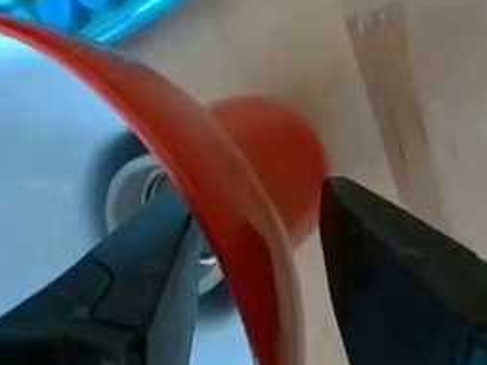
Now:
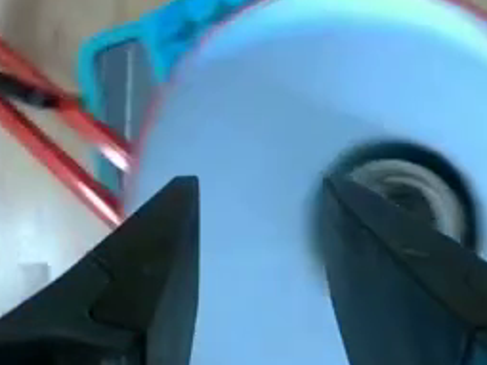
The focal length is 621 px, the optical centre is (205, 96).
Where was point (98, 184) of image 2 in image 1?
out of view
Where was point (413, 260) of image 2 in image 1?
on the gripper
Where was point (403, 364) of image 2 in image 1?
on the gripper
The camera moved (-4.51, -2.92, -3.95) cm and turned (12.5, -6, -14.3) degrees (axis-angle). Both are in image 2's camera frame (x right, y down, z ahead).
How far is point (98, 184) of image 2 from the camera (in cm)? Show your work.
Same point in image 1: out of view, so can't triangulate
Estimated depth ≈ 31.6 cm
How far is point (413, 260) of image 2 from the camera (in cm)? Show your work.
Same point in image 1: it moves with the camera, so can't triangulate
Estimated depth ≈ 7.2 cm
